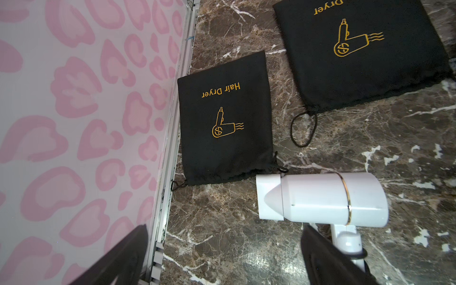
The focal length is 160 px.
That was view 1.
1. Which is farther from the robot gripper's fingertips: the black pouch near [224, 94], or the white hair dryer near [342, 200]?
The black pouch
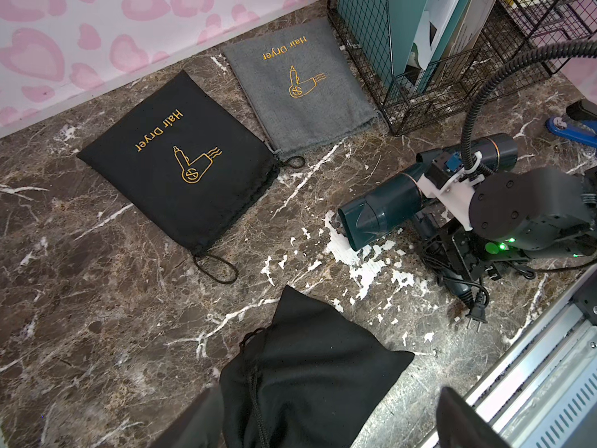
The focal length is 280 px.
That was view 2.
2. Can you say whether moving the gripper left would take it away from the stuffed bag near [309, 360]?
No
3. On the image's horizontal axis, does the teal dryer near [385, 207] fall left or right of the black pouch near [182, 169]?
Right
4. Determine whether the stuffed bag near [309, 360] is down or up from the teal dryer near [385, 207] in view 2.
Down
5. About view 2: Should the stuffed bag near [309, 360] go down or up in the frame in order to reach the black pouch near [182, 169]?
Up
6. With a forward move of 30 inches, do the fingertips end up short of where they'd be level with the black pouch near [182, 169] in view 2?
No
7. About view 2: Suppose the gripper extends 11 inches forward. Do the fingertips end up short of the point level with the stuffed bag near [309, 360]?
No
